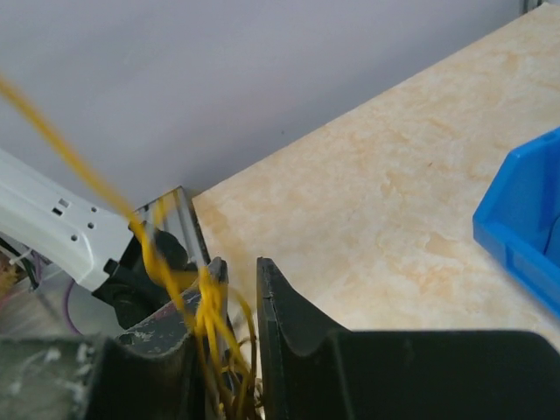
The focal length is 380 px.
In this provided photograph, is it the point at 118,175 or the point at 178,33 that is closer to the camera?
the point at 178,33

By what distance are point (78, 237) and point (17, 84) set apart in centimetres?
33.9

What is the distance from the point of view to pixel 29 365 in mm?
30

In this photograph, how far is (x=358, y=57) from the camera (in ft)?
2.213

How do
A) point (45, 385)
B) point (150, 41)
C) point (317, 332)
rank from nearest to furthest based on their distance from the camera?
point (45, 385) → point (317, 332) → point (150, 41)

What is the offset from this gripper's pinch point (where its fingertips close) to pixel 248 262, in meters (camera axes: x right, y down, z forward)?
(-0.029, 0.047, 0.349)

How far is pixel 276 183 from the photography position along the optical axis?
23.43 inches

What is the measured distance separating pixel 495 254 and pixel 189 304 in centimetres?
33.7

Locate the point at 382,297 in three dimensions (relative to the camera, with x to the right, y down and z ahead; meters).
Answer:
(0.104, 0.090, 0.394)

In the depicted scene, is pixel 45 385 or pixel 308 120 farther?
pixel 308 120

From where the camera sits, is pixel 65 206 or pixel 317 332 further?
pixel 65 206

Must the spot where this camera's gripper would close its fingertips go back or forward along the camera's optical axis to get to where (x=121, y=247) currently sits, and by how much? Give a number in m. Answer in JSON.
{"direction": "forward", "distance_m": 0.195}

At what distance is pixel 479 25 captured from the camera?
0.722 meters

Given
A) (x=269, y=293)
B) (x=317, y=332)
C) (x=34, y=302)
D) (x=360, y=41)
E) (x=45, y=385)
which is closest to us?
(x=45, y=385)

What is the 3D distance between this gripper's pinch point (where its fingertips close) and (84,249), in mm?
238

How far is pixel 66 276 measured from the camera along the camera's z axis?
0.608 m

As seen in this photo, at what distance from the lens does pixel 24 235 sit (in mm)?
311

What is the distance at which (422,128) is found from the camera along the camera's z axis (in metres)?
0.564

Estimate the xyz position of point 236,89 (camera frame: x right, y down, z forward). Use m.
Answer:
(-0.073, -0.201, 0.630)

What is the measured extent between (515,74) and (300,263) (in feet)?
1.409

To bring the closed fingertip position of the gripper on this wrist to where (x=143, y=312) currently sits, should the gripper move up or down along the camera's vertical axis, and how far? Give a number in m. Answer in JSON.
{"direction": "down", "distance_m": 0.075}

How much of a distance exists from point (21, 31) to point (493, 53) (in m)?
0.707

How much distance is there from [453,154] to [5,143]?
25.37 inches

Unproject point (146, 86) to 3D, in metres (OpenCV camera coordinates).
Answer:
(-0.209, -0.193, 0.577)

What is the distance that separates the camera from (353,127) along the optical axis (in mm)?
628

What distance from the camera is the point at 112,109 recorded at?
1.890 ft

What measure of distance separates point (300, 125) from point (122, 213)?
1.192 feet
